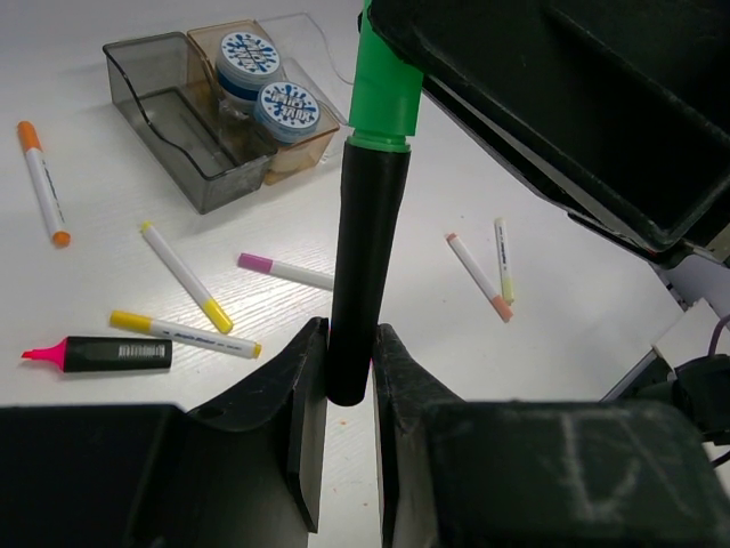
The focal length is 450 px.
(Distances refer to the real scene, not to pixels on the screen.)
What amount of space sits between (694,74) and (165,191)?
42.5 centimetres

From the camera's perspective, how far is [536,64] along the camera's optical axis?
0.297 ft

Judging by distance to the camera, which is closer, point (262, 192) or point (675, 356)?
point (262, 192)

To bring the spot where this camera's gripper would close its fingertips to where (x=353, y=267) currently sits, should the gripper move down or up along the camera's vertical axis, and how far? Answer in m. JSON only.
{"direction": "up", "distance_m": 0.020}

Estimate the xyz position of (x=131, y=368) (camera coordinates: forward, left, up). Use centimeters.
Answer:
(34.3, 18.3, -6.8)

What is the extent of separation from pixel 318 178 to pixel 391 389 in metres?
0.45

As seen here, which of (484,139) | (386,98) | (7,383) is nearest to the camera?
(386,98)

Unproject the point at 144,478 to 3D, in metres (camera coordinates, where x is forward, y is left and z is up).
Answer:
(0.032, 0.016, -0.014)

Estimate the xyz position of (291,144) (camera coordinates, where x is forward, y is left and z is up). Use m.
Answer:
(0.437, 0.075, 0.134)

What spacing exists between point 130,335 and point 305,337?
11.65 inches

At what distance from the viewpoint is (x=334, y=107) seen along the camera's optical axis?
0.56 metres

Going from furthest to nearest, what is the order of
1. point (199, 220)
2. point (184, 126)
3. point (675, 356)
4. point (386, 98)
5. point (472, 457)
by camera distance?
point (675, 356) → point (184, 126) → point (199, 220) → point (386, 98) → point (472, 457)

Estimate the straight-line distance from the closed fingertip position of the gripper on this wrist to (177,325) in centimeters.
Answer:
26.9

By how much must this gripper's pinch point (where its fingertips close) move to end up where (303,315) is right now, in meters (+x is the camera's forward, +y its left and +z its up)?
(0.279, 0.056, -0.017)

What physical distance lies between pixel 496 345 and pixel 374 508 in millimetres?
480

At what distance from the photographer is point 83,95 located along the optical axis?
432 millimetres

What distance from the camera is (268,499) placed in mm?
59

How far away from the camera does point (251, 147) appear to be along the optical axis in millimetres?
451

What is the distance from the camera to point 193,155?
451 mm

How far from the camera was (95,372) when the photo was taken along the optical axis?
338 millimetres

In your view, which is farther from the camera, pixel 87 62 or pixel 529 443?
pixel 87 62

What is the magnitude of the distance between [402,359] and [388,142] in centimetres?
5.1

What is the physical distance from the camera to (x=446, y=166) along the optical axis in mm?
610

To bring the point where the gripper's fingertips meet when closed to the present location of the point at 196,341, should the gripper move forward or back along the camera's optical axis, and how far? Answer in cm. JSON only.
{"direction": "forward", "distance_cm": 22.5}

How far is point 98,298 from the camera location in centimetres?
36.1

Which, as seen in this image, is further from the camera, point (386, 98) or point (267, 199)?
point (267, 199)

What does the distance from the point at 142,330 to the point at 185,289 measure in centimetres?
5.1
